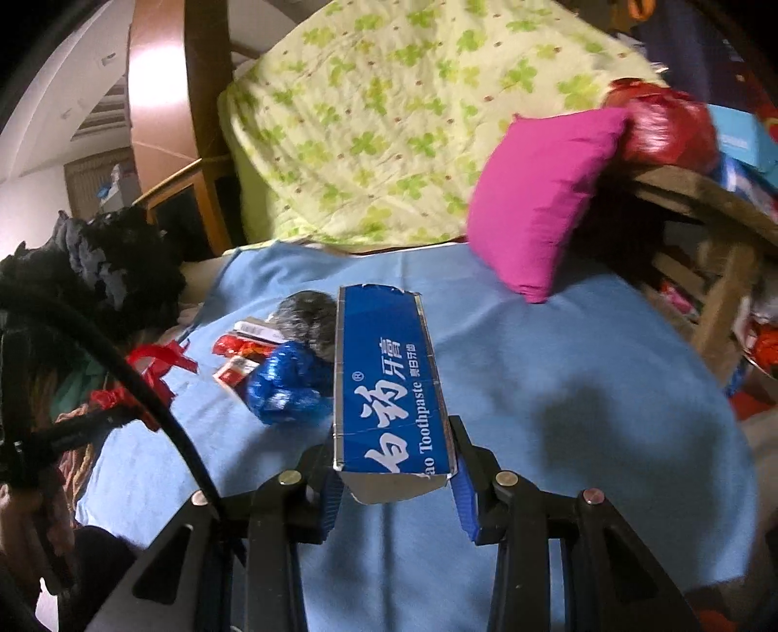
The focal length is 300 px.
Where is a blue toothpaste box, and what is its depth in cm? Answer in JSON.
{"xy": [393, 433], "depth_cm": 9.9}
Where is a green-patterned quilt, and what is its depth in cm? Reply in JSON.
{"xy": [368, 124], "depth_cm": 82.0}
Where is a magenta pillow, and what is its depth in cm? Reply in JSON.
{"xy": [533, 191], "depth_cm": 39.9}
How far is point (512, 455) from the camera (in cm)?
23.5
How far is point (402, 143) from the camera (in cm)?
84.2
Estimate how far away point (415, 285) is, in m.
0.540
